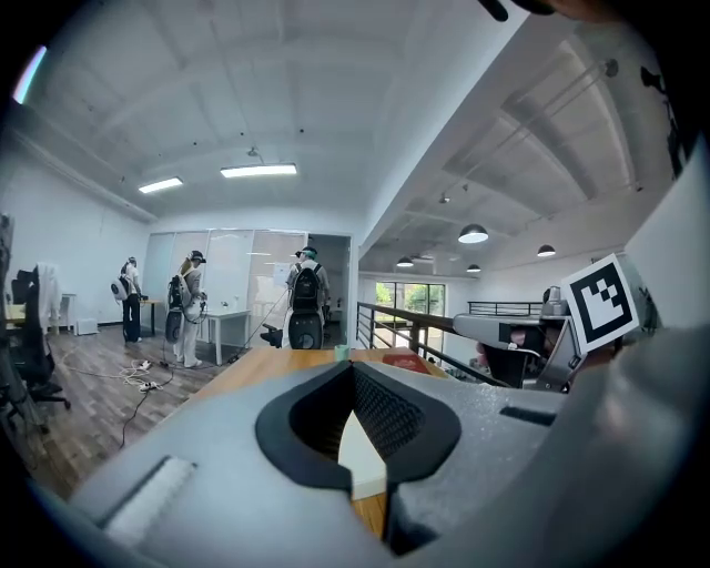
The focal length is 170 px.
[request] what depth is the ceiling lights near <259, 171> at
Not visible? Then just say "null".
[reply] About 1.97 meters
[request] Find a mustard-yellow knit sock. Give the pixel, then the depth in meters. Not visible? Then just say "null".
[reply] null
